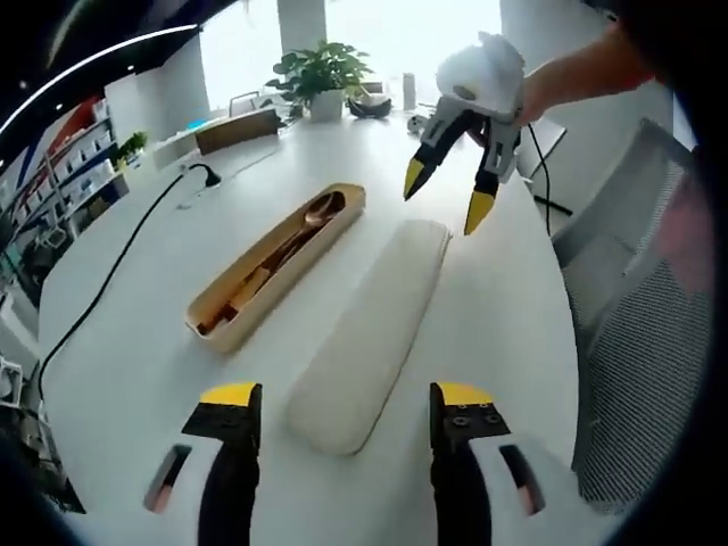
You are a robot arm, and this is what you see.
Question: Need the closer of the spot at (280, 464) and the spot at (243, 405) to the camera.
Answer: the spot at (243, 405)

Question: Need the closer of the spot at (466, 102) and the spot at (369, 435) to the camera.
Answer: the spot at (369, 435)

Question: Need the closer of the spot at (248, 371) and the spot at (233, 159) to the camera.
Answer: the spot at (248, 371)

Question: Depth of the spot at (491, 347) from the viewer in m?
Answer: 0.158 m

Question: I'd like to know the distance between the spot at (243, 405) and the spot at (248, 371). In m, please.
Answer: 0.082 m

